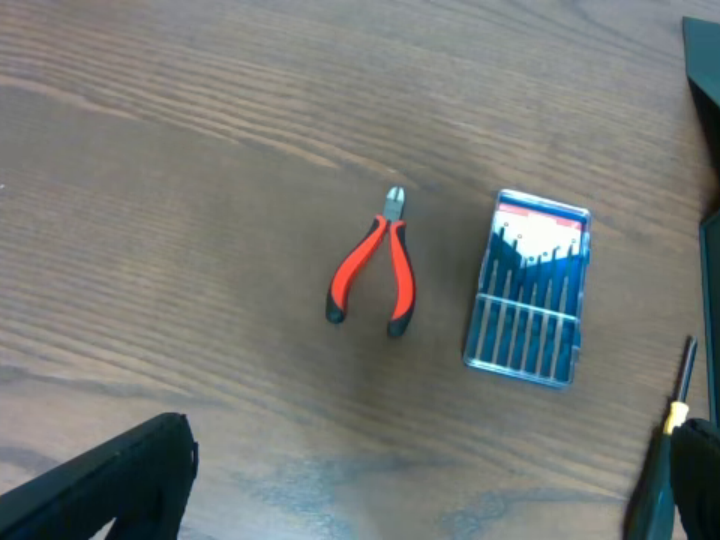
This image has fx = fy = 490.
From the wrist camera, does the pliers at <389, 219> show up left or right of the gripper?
Left.
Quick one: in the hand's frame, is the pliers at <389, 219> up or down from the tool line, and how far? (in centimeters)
Down 4.8 cm.
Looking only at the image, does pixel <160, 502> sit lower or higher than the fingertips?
Lower.
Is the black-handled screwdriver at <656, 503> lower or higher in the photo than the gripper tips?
Lower.
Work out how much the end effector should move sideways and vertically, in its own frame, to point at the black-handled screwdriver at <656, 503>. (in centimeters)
Right 13.3 cm and down 17.8 cm.
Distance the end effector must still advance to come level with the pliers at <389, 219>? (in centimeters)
25.5 cm.
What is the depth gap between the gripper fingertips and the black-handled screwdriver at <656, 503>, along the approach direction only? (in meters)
0.127 m.
